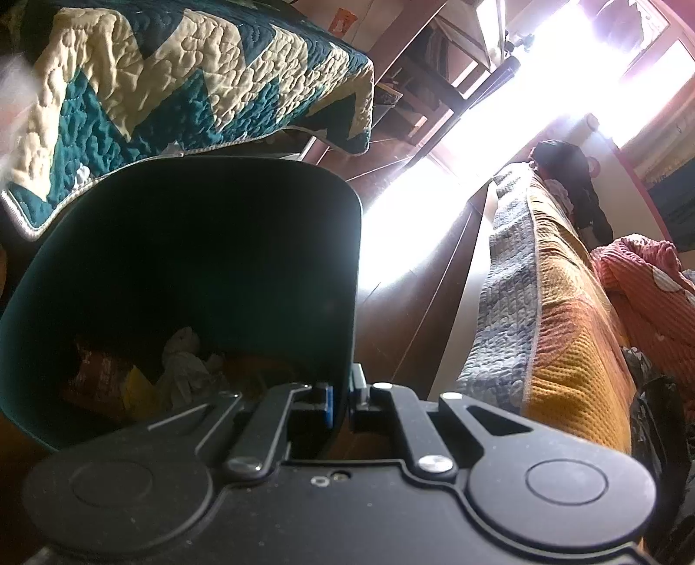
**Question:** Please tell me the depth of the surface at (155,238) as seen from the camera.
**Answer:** I'd estimate 23.7 cm.

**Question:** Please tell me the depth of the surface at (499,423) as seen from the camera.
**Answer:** I'd estimate 7.1 cm.

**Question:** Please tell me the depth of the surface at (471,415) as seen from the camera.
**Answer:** I'd estimate 7.4 cm.

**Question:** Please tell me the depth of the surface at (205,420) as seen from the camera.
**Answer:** I'd estimate 7.1 cm.

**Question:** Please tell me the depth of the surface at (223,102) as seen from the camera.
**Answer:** I'd estimate 31.6 cm.

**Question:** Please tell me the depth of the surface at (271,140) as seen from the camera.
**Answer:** I'd estimate 61.9 cm.

